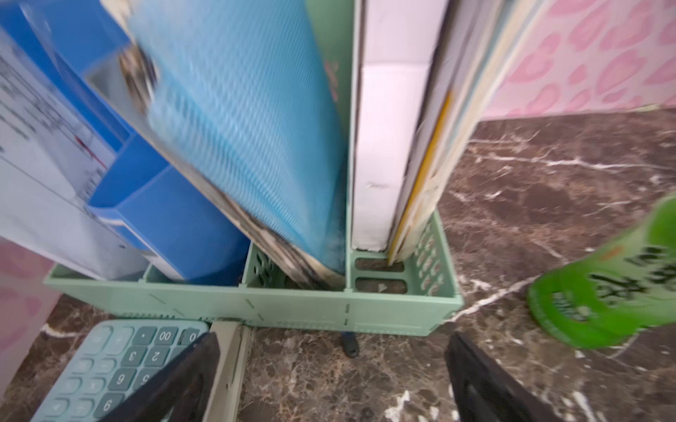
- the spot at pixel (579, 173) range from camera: 0.369 meters
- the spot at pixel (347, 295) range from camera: 0.175 meters
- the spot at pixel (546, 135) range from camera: 0.428 meters
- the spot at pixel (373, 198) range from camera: 0.207 meters
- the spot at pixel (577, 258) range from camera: 0.286 meters
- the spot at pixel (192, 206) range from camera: 0.175 meters
